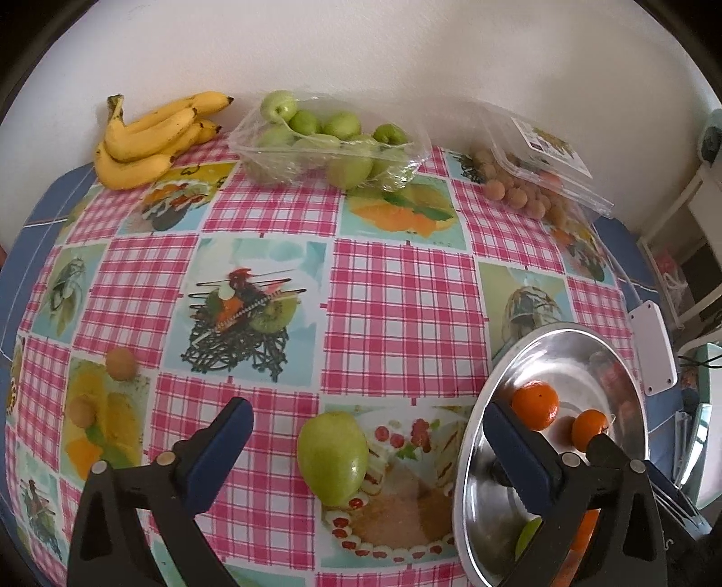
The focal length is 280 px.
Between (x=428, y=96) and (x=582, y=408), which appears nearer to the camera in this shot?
(x=582, y=408)

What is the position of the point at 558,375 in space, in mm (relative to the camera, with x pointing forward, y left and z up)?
(195, -168, -50)

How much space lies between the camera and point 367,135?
10.06 inches

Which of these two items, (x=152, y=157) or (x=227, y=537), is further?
(x=152, y=157)

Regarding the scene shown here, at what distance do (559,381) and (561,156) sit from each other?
251 millimetres

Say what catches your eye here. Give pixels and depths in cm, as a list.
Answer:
- green apple (331,456): 12.7 cm
- steel bowl (469,434): 14.0 cm

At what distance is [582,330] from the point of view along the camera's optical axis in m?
0.181

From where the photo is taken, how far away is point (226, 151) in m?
0.272

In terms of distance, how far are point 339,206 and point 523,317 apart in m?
0.194

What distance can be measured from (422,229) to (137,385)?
271 millimetres

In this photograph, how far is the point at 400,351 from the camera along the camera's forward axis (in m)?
0.192

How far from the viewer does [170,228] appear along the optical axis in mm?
209

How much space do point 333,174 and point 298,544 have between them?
0.289 meters

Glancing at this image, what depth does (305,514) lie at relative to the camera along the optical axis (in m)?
0.138

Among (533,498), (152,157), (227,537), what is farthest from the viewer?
(152,157)

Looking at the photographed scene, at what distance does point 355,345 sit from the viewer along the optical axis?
0.620 feet

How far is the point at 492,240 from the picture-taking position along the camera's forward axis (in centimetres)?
24.5

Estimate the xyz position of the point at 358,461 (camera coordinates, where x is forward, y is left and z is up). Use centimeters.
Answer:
(13.1, 0.4, -7.5)
